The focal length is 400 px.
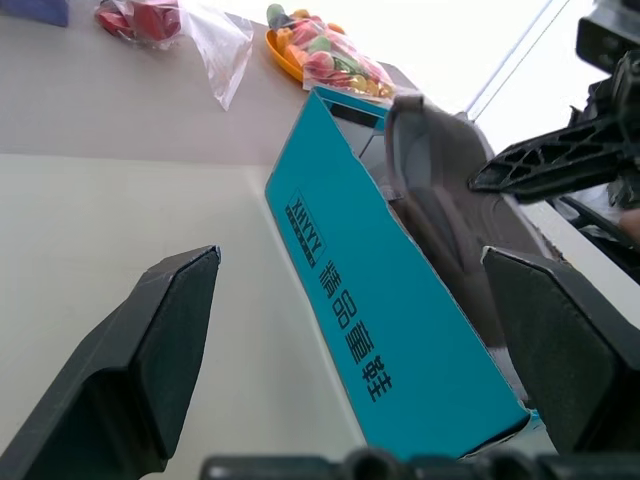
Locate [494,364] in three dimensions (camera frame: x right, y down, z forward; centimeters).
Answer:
(6.5, 4.5, 14.4)

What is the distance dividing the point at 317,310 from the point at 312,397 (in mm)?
51

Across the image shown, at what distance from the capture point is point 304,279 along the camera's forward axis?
0.249m

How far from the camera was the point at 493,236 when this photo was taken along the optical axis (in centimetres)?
19.6

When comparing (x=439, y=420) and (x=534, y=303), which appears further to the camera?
(x=439, y=420)

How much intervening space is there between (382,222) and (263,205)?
12.3cm

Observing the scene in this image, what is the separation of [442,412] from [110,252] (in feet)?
0.593

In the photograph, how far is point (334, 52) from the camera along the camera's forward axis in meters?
0.491

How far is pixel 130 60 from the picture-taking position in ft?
1.153

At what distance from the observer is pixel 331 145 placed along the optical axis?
0.750 ft

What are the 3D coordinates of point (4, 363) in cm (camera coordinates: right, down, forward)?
(-12.3, 4.8, 15.2)

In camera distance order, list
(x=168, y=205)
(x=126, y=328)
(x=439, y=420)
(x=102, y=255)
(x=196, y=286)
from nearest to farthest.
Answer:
(x=126, y=328) → (x=196, y=286) → (x=439, y=420) → (x=102, y=255) → (x=168, y=205)

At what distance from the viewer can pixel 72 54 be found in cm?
31.8

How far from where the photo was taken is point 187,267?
0.082 metres

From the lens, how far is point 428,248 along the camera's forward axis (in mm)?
205

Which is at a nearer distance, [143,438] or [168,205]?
[143,438]

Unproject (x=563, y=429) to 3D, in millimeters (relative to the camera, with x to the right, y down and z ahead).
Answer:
(45, 35, 71)

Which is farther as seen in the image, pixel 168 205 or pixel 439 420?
pixel 168 205

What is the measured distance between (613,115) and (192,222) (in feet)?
0.763

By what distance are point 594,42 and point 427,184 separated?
4.61 inches

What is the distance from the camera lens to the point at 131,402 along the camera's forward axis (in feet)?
0.201

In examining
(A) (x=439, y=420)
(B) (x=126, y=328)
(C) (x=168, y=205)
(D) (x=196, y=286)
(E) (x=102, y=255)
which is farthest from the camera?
(C) (x=168, y=205)

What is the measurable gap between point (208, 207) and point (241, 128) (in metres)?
0.117
